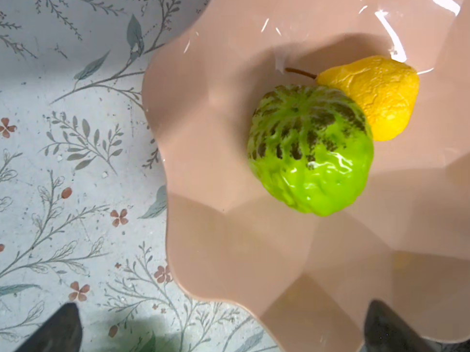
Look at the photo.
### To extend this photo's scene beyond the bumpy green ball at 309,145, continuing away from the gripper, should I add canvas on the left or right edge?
right

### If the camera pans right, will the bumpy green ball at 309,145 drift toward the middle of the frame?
yes

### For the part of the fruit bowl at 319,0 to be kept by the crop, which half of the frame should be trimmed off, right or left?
left

